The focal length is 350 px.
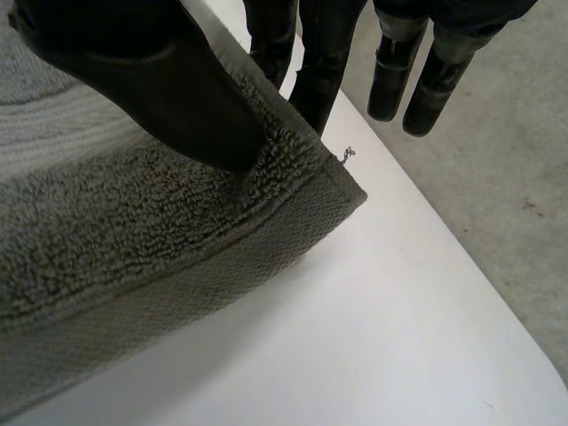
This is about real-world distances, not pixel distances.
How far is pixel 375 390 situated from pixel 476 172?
384mm

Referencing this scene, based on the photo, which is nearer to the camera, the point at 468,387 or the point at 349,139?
the point at 468,387

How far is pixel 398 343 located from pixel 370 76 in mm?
441

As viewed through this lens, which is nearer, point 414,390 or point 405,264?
point 414,390

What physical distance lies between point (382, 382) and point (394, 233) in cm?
18.6

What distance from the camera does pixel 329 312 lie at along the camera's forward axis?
270 mm

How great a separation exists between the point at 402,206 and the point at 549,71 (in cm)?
25.0

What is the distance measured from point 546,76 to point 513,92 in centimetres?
3.8

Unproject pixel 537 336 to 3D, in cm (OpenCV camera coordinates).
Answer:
(37.2, 18.4, 50.2)

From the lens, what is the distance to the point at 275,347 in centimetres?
22.6

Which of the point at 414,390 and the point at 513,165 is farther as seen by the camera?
the point at 513,165

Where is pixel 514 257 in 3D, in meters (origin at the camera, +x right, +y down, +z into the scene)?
(0.339, 0.069, 0.503)

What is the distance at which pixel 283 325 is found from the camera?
0.238 meters

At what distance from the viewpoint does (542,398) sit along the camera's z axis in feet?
1.377

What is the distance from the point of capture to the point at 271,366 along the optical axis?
21.8 centimetres

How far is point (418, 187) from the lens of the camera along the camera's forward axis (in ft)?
1.850

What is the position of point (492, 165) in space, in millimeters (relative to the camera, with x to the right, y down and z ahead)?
(304, -64, 499)

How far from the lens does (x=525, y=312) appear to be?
50.6cm

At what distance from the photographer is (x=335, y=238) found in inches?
13.02

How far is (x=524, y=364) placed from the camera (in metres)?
0.442

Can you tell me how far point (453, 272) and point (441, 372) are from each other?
0.169 metres
